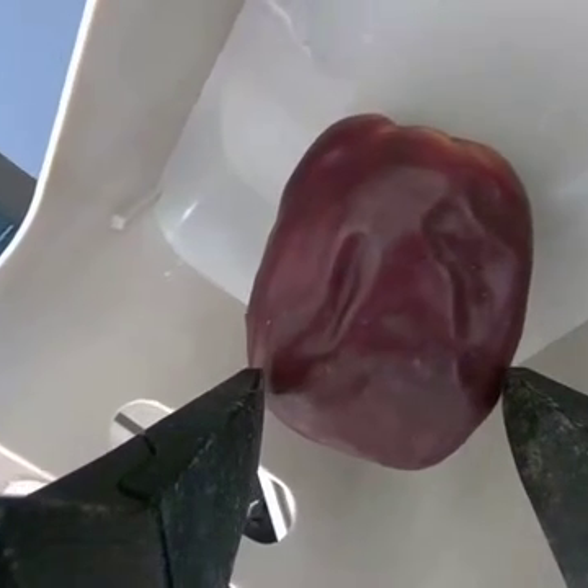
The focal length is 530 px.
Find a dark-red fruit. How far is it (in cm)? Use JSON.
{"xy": [389, 286], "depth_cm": 10.9}
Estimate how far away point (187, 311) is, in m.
0.162
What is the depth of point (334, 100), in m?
0.135
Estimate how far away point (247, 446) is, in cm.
9.0
